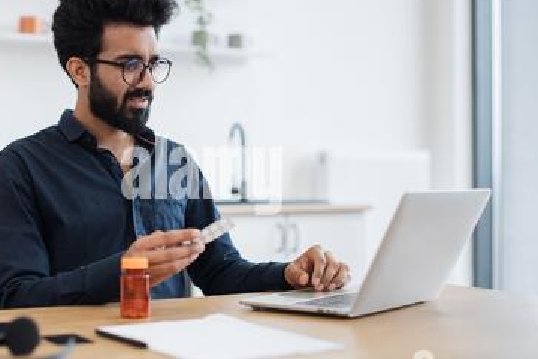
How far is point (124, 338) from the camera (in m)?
1.354
